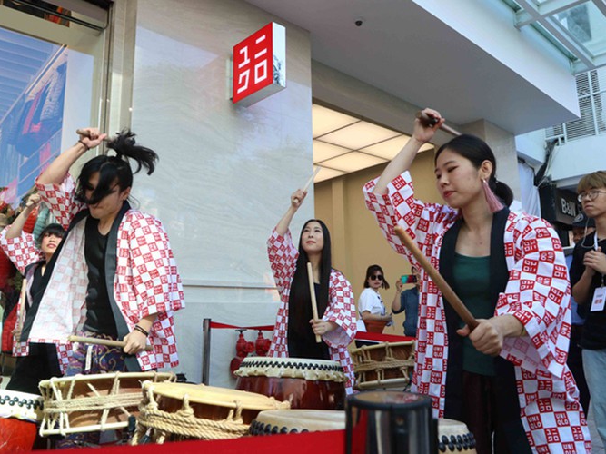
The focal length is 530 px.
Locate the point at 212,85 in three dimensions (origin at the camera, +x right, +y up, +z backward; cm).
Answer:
(-84, 131, -486)

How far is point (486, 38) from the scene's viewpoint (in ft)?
20.4

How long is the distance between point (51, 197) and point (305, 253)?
5.20 feet

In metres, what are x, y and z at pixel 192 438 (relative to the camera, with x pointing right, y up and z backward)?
(-0.29, -0.55, -1.36)

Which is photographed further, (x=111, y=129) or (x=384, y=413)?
(x=111, y=129)

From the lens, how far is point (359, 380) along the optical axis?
2763mm

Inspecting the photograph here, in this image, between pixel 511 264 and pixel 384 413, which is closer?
pixel 384 413

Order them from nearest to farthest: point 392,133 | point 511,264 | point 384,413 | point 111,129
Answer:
point 384,413
point 511,264
point 111,129
point 392,133

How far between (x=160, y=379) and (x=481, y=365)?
107 cm

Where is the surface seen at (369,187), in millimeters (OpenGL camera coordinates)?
(243, 145, -1934)

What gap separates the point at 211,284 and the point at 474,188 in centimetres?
314

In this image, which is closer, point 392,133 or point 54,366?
point 54,366

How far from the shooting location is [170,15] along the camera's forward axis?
4640 millimetres

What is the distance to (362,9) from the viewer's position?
541cm

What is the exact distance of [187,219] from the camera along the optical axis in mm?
4483

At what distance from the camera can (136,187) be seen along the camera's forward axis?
13.8ft

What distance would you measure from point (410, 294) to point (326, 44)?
3.01 metres

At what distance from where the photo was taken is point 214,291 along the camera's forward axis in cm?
453

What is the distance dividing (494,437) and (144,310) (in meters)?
1.35

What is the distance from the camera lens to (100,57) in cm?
452

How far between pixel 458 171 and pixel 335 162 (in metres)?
8.48

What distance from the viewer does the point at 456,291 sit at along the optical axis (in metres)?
1.68

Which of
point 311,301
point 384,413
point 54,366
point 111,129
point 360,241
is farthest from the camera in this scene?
point 360,241
